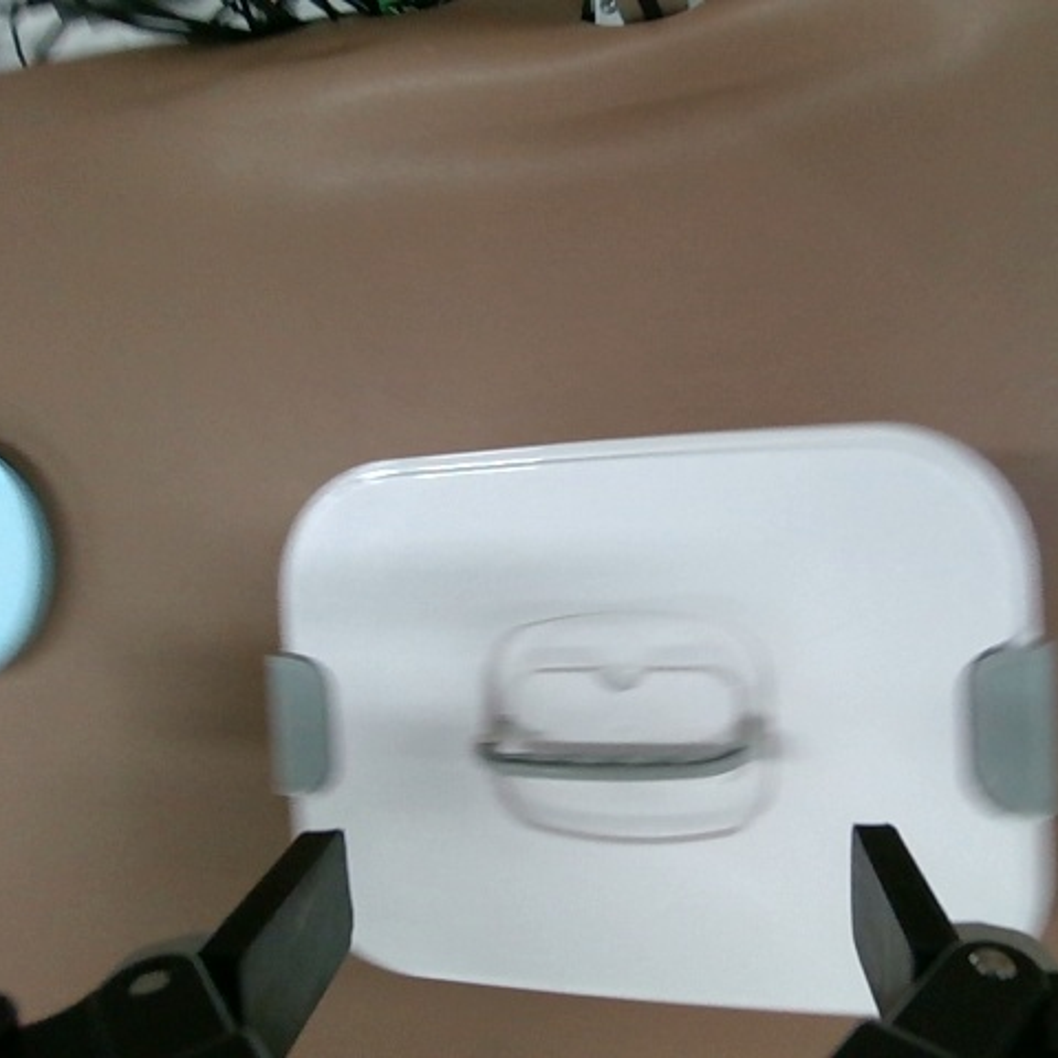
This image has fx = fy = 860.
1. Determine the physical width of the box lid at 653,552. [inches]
13.2
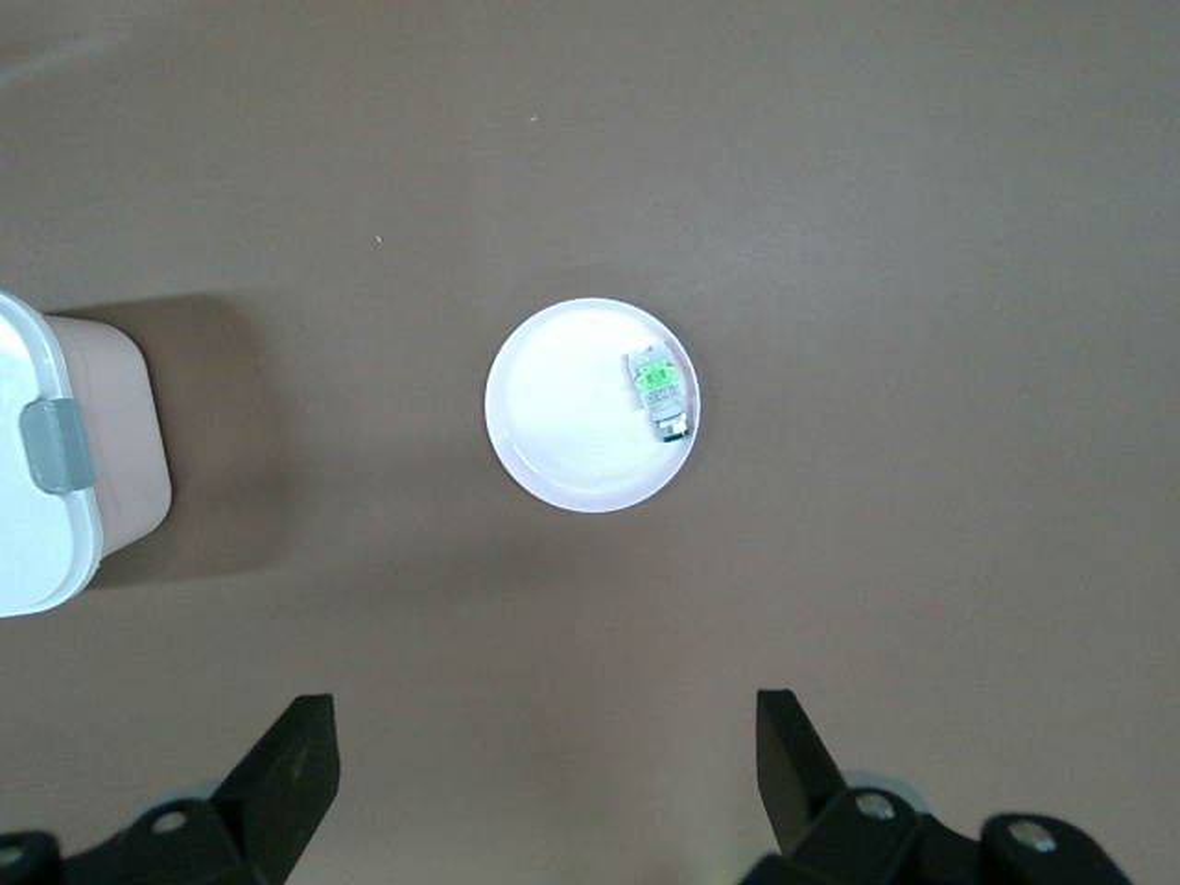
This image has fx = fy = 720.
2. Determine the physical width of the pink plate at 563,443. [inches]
7.2
